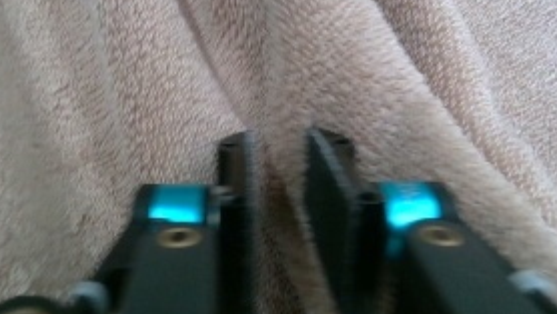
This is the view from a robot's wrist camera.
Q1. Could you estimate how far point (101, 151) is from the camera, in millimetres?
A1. Roughly 122mm from the viewpoint.

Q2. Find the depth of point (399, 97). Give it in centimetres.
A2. That's 9.9cm.

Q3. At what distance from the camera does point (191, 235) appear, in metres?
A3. Looks like 0.069m.

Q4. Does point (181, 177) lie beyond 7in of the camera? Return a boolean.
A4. False

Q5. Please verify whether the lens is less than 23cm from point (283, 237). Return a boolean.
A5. True

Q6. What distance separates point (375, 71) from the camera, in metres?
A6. The camera is 0.101m from point (375, 71).

